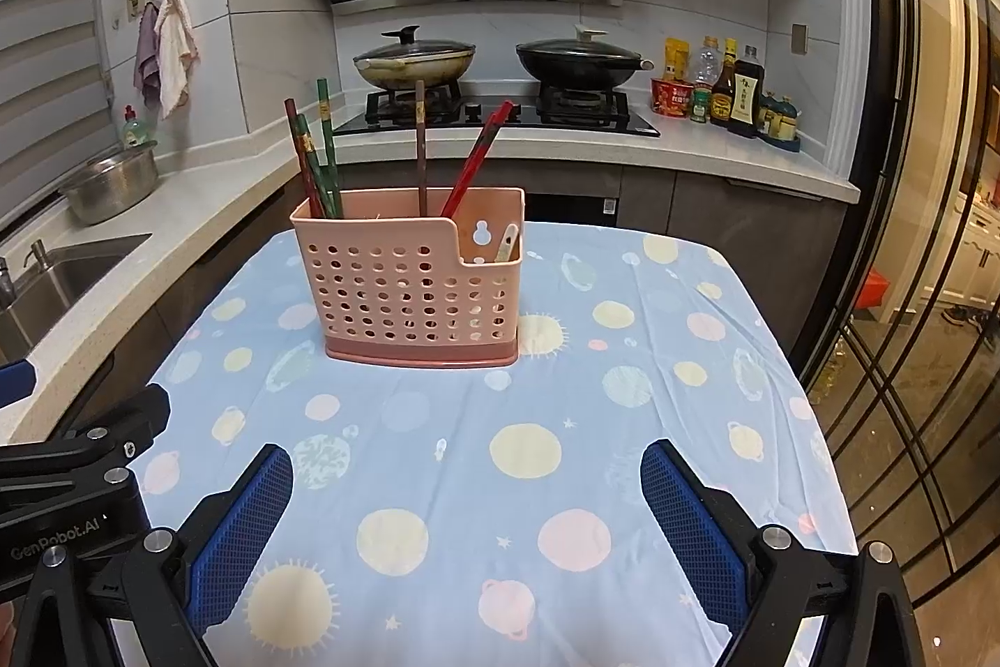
Which is closest to the camera between the pink basket and the red chopstick at (501, 112)?
Answer: red chopstick
Could a parallel gripper set to 9 cm close around the pink basket?
Answer: nope
Judging from the image, how far is the red chopstick at (501, 112) from the pink basket at (396, 291)? I need it in centimeters.
Answer: 16.3
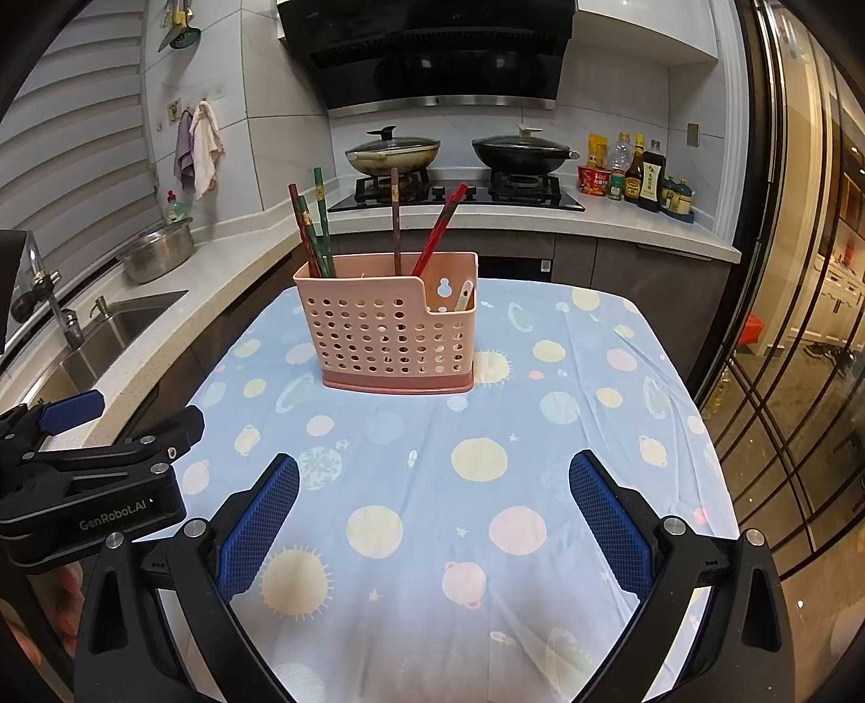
Which is closest to the camera between the red chopstick at (458, 193) and the pink basket?
Answer: red chopstick
Judging from the image, how far is the red chopstick at (458, 193) from the pink basket at (377, 328)? I need it in centimeters.
Answer: 15.5
